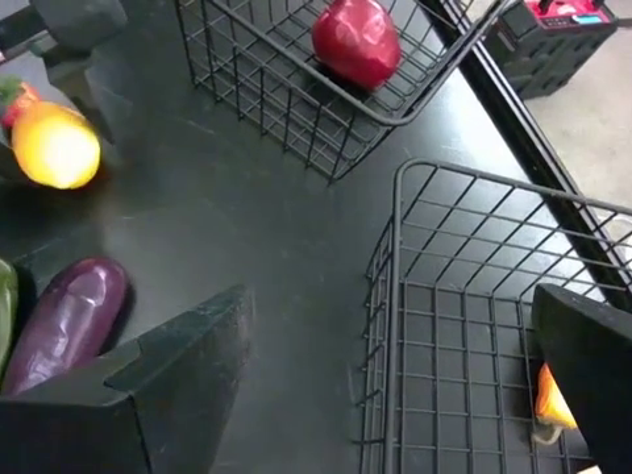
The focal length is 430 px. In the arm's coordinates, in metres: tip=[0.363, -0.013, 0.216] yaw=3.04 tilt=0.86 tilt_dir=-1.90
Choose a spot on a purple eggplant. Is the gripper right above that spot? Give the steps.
Purple eggplant: at (66, 331)
Going straight down, the gripper lands at: (298, 403)
Gap right in the image ≈ -0.142 m
Gap up in the image ≈ 0.030 m
Image right, in the arm's axes = (cos(yaw), sin(yaw)) = (cos(3.04), sin(3.04)) = (-0.995, 0.101)
Image up, in the arm's axes = (-sin(yaw), cos(yaw)) = (-0.101, -0.995)
Move = gap right × image right + gap up × image up = -0.142 × (-0.995, 0.101) + 0.030 × (-0.101, -0.995) = (0.138, -0.044) m
Target = tip + move = (0.363, -0.013) + (0.138, -0.044) = (0.501, -0.057) m
Length of the move = √(0.138² + (-0.044)²) = 0.145 m
Lined up (within 0.02 m)? 0.145 ≥ 0.02, so no
